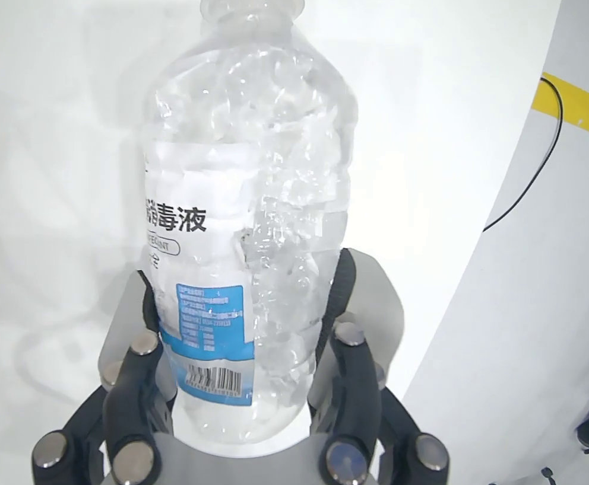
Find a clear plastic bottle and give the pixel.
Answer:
(250, 179)

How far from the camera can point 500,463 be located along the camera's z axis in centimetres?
145.4

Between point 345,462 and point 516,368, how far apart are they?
1506mm

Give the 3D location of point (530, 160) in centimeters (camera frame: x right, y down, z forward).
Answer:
(67.2, -23.0, 89.2)

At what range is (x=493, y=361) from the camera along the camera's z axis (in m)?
1.142

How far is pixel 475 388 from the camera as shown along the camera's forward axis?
3.816 feet

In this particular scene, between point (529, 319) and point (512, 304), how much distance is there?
139 mm

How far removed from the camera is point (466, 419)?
1.217 metres

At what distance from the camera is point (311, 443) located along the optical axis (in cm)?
6.3

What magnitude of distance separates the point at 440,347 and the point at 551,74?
0.865 metres

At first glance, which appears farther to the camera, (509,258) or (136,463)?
(509,258)

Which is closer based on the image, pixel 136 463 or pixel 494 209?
pixel 136 463

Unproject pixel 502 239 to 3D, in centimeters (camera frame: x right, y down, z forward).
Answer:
(63.5, -0.3, 95.7)

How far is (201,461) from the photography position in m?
0.056

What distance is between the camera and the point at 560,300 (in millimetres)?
1144

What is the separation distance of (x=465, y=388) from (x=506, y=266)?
0.500 m

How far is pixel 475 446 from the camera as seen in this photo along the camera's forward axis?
1.320 metres
